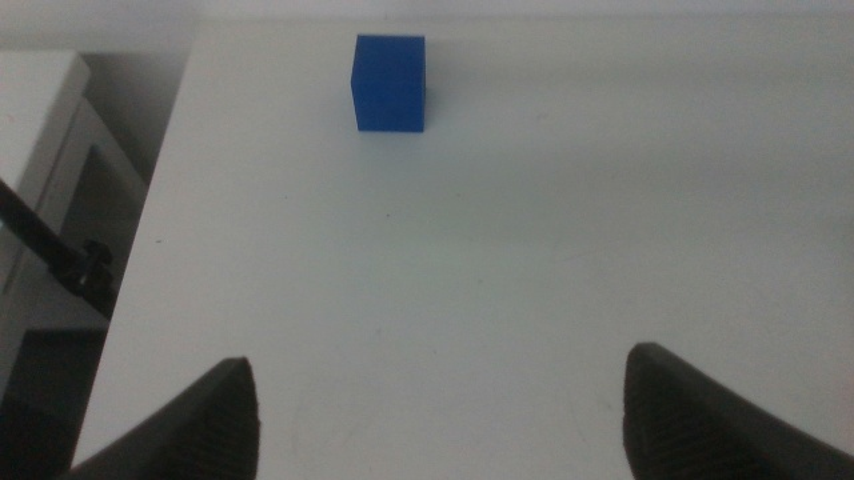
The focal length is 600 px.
1. Would the gripper still be short of the black pole located at (78, 268) after advancing 200 millimetres in the direction it points? Return a boolean.
True
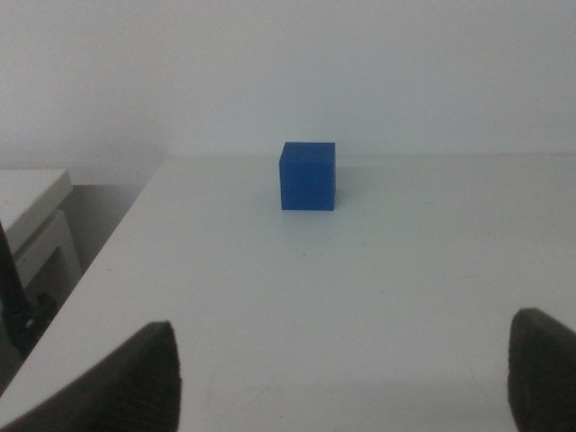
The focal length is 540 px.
2. Would the gripper still be short of the black pole after advancing 100 millimetres in the direction it points? Return a boolean.
True
